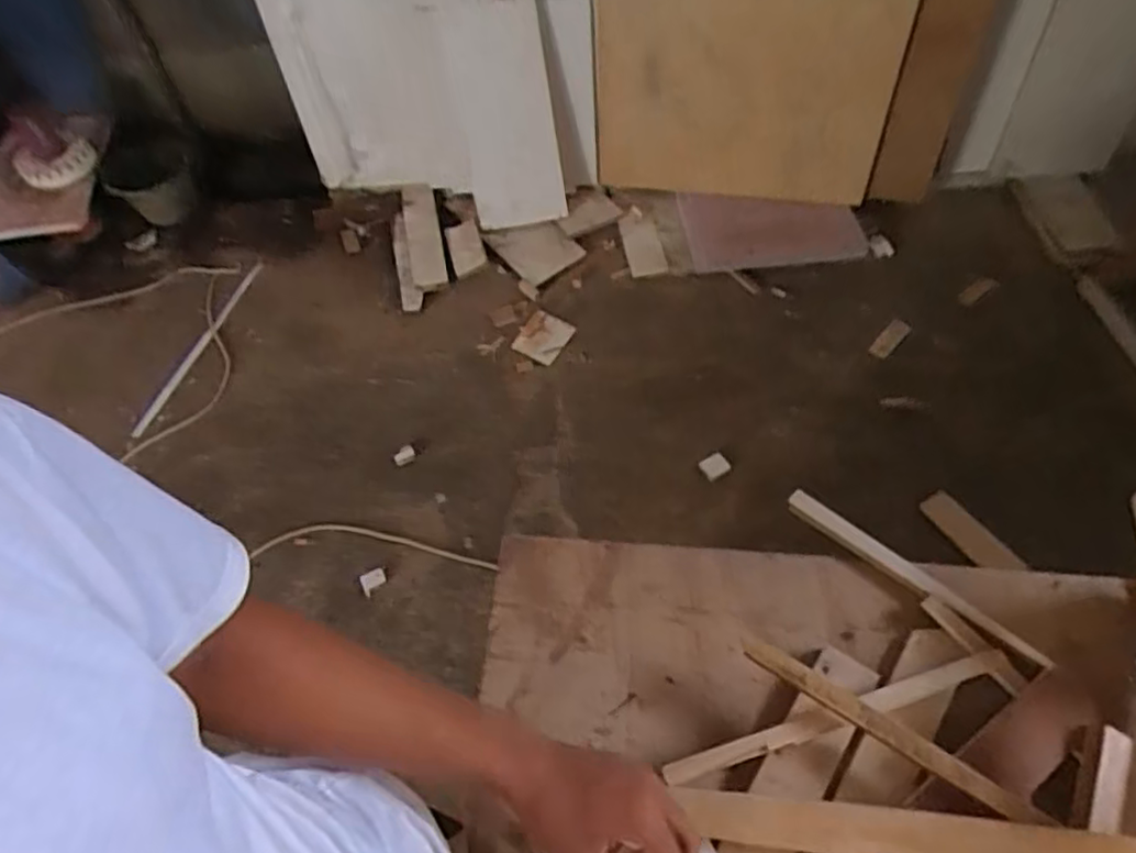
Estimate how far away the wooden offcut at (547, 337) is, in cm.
185.9
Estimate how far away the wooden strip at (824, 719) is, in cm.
60.7
